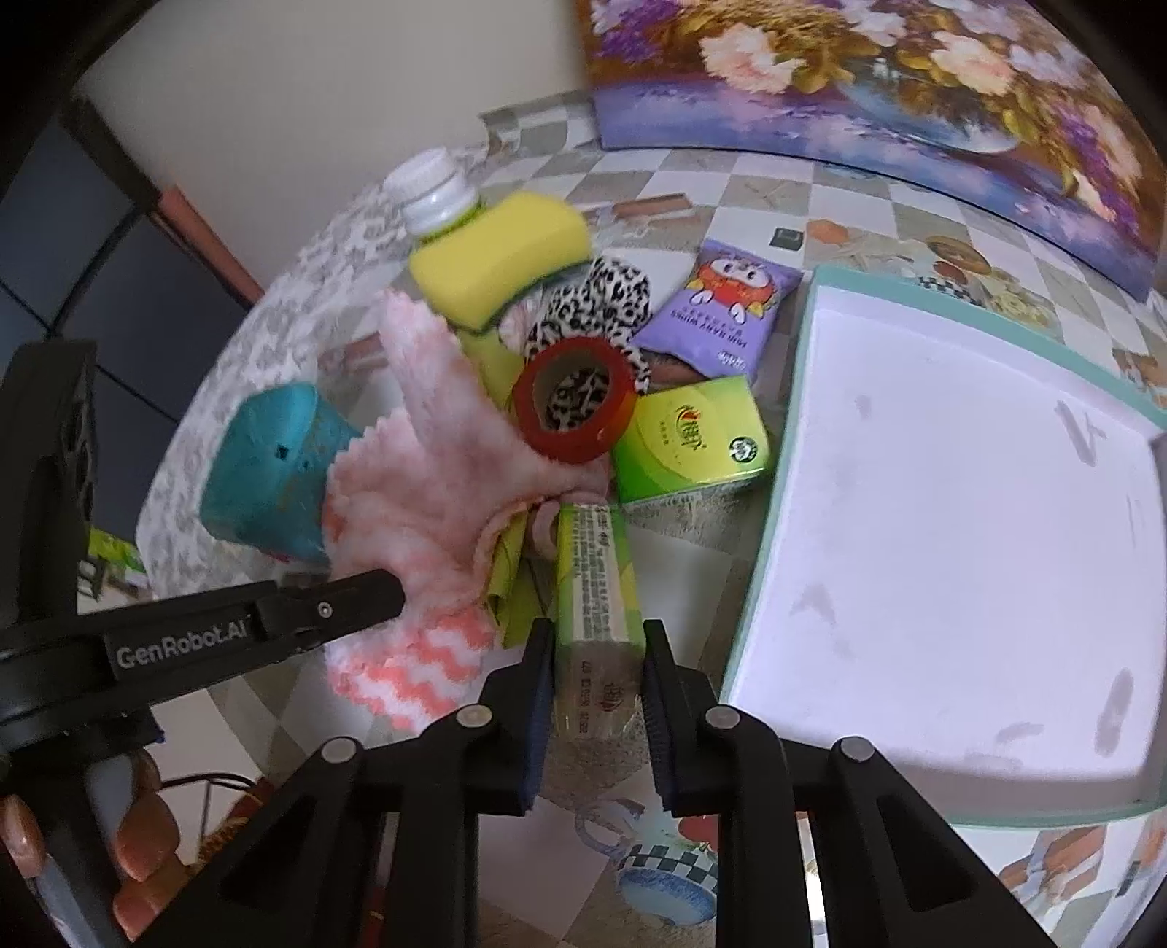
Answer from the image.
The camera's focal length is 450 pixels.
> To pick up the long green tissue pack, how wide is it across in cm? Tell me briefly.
The real width of the long green tissue pack is roughly 2.0 cm.
